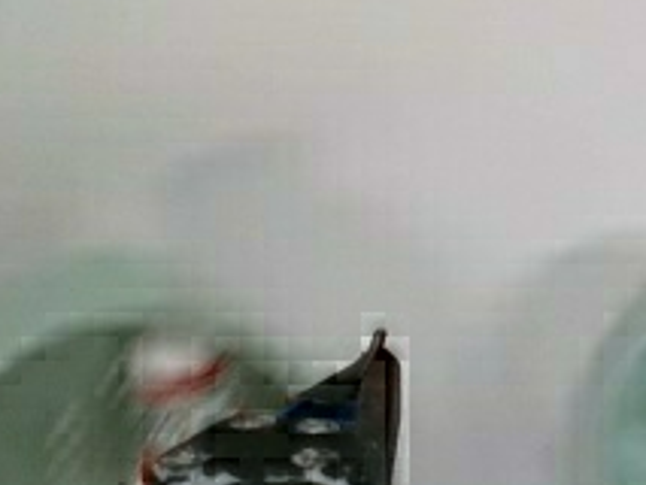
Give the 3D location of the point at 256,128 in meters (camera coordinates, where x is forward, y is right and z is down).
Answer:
(0.402, -0.028, -0.048)

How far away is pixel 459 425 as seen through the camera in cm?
40.7

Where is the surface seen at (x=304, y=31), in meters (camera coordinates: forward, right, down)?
(0.402, -0.008, -0.090)

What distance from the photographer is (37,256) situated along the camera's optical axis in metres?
0.414

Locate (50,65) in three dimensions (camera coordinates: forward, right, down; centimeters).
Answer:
(40.7, -11.3, -7.5)

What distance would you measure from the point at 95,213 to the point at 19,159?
0.126ft

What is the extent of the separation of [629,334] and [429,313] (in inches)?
3.50

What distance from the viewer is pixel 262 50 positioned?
1.316ft

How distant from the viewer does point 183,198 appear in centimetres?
40.7

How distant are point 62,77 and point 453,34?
0.166m

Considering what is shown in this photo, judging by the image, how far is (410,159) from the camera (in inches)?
15.79

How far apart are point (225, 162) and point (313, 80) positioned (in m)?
0.051

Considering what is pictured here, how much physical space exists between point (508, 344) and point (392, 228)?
0.233ft

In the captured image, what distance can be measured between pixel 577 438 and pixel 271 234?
0.525ft

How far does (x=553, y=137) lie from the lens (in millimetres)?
402

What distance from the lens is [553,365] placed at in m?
0.402

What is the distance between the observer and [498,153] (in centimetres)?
40.2

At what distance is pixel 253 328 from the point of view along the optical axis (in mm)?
409
